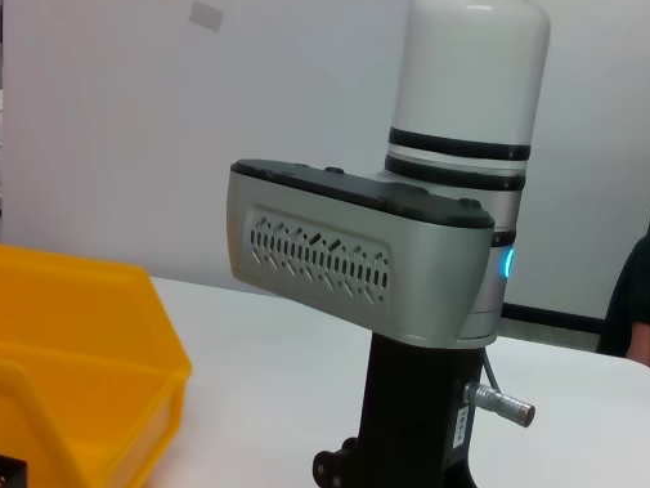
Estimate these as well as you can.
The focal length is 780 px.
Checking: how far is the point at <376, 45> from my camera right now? About 744mm from the camera.
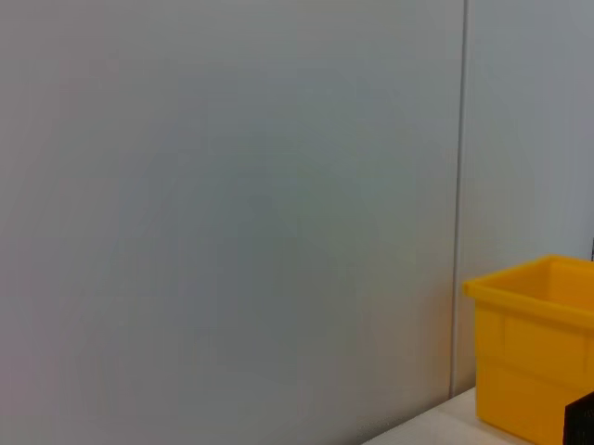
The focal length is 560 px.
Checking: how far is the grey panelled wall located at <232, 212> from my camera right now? About 342mm from the camera.
